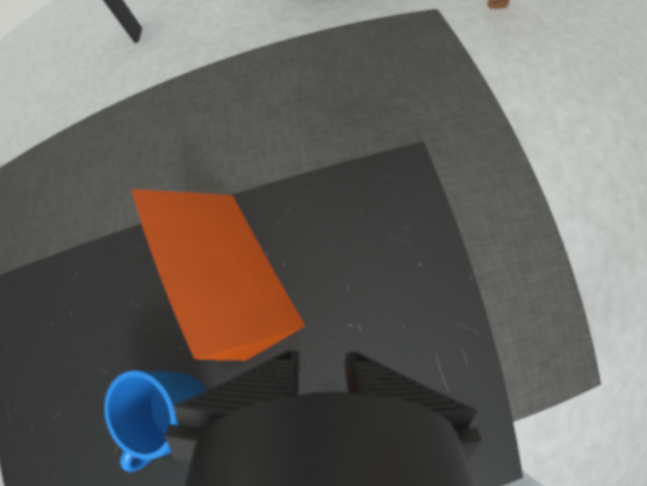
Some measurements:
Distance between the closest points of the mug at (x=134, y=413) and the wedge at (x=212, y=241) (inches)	1.9
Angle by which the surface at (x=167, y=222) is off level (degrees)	56
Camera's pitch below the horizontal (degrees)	70
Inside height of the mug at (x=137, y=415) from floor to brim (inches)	2.5
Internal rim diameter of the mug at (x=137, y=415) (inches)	2.6
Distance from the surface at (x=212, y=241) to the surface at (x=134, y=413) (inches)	7.1
